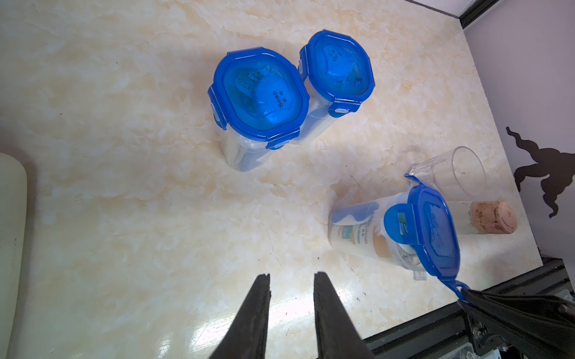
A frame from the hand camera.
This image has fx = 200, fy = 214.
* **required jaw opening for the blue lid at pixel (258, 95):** 84 mm
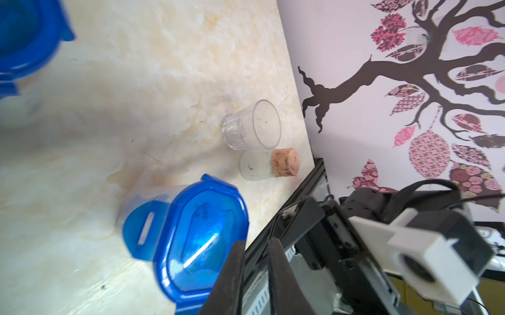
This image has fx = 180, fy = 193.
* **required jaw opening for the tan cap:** 55 mm
